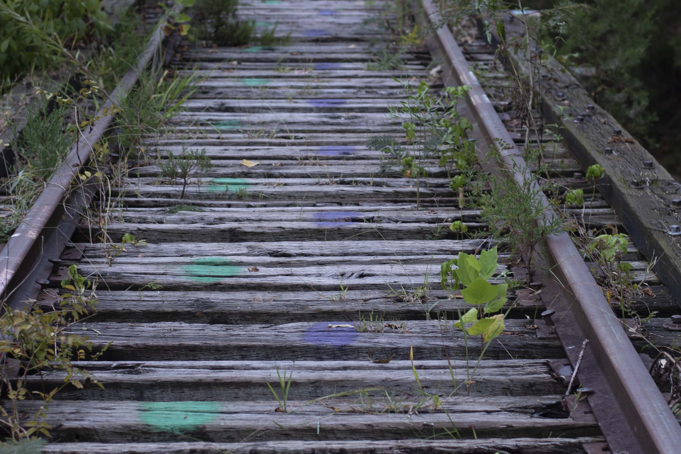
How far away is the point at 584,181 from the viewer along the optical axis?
4.58m

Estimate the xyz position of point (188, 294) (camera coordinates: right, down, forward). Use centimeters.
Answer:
(-60, 27, 383)

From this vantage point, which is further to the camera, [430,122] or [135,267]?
[430,122]

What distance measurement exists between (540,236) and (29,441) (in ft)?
7.12

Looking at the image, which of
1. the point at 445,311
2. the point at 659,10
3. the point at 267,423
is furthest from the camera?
the point at 659,10

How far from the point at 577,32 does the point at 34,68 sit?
326 centimetres

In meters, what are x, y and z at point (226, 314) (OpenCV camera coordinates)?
(-0.44, 0.33, 3.69)

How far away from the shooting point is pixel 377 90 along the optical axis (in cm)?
642

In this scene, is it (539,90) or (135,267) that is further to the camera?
(539,90)

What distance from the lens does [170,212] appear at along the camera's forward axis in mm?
4584

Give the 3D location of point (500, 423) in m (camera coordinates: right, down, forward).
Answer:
(0.49, 0.61, 3.05)

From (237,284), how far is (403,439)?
1.17 meters

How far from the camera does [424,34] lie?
7404 millimetres

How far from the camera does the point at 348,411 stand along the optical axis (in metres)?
3.13

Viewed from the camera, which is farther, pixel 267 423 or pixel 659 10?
pixel 659 10

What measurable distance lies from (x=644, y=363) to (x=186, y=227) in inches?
84.6

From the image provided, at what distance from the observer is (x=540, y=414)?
315 centimetres

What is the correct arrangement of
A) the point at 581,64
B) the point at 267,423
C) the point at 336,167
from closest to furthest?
1. the point at 267,423
2. the point at 336,167
3. the point at 581,64

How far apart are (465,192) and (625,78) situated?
2.19m

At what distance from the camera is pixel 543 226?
390cm

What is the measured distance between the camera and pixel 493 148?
4.69m

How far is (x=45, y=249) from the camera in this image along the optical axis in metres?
3.95

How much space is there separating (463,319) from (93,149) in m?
2.24
